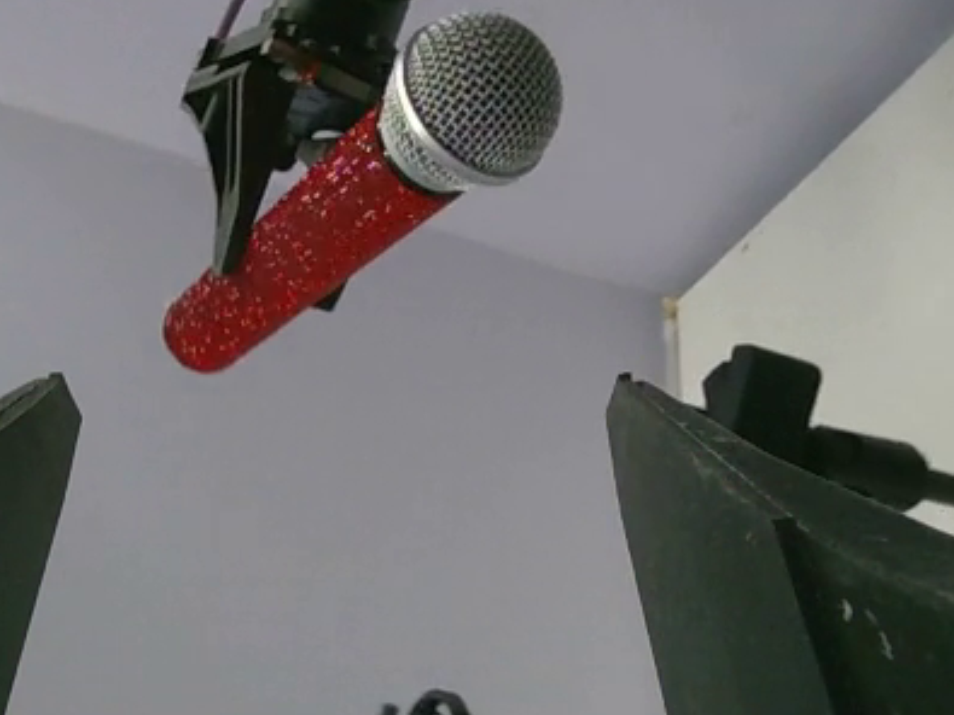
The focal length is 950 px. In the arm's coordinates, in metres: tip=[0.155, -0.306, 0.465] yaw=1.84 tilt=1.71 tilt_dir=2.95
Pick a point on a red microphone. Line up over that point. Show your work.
Red microphone: pixel (467, 114)
Going straight down, the gripper lands: right of the image
Offset right in the image ≈ 0.027 m, ignoring height (the point only appears left of the landing spot because of the viewpoint)
Offset up in the image ≈ 0.128 m
Image right, in the arm's axes = (cos(yaw), sin(yaw)) = (cos(1.84), sin(1.84)) = (-0.266, 0.964)
Image up, in the arm's axes = (-sin(yaw), cos(yaw)) = (-0.964, -0.266)
Move = offset right * image right + offset up * image up = 0.027 * (-0.266, 0.964) + 0.128 * (-0.964, -0.266) = (-0.131, -0.008) m
Target = tip + move = (0.155, -0.306) + (-0.131, -0.008) = (0.024, -0.314) m
Distance to move = sqrt((-0.131)^2 + (-0.008)^2) = 0.131 m
Lined up before the move (within 0.02 m)? 0.131 >= 0.02, so no
